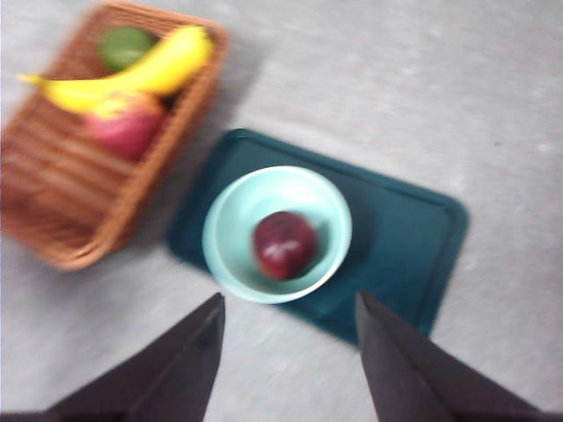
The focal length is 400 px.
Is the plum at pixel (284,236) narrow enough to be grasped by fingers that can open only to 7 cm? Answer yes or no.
Yes
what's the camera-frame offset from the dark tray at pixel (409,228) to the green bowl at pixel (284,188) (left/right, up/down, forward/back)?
Left 11.6 cm, up 3.7 cm, forward 0.6 cm
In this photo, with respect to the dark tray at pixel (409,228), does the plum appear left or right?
Left
